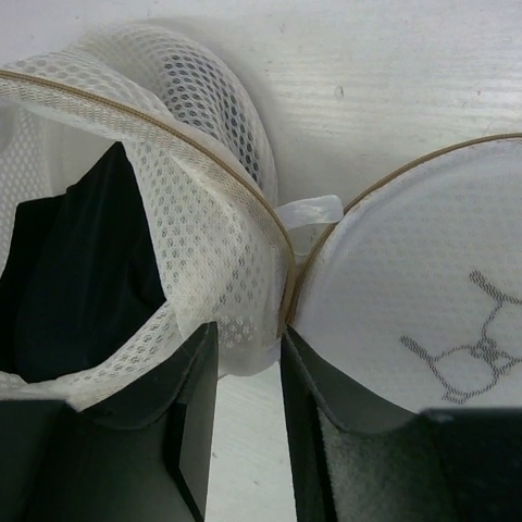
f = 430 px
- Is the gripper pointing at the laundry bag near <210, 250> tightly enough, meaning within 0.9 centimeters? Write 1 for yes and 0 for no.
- 0
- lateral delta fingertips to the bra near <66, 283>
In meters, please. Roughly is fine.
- left: 0.08 meters
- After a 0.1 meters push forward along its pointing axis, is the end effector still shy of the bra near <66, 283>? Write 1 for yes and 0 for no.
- 0
